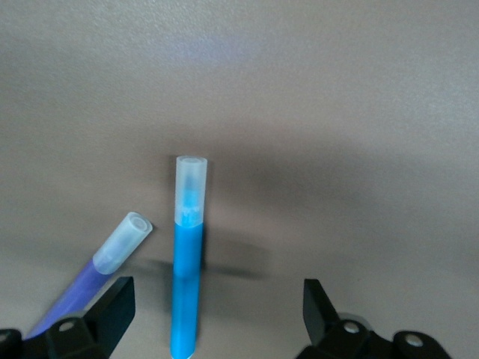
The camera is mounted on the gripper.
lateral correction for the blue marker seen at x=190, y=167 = left
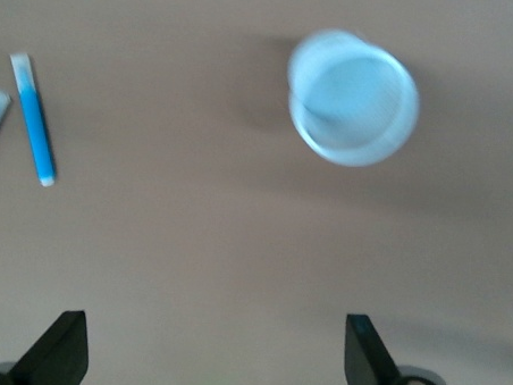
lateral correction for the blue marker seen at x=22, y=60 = left
